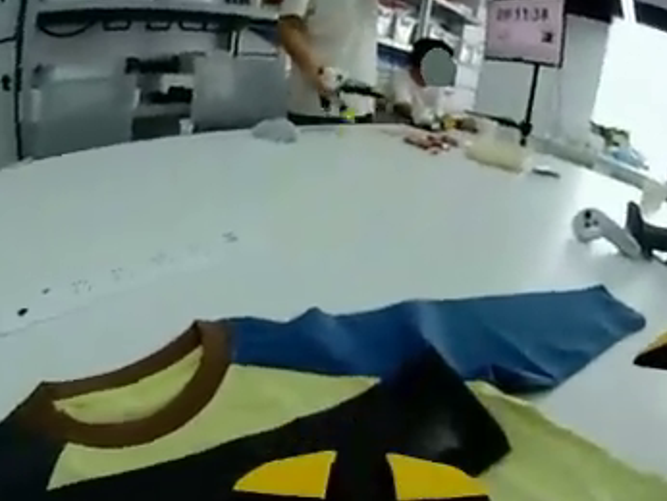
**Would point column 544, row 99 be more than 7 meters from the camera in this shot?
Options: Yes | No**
No

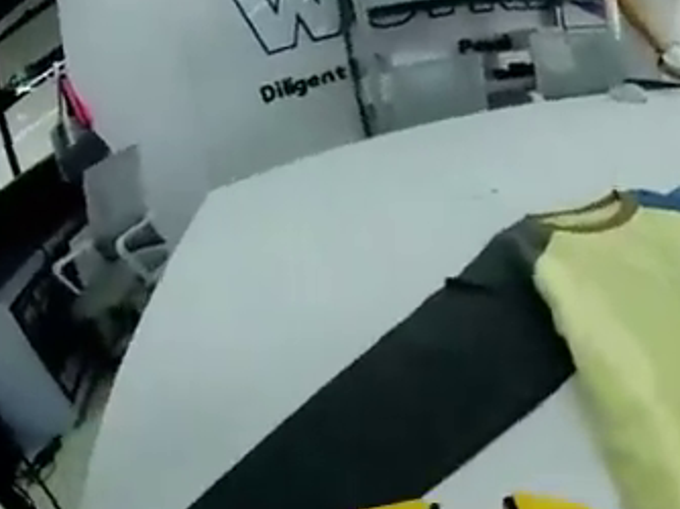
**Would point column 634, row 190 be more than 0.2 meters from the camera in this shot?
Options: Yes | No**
Yes

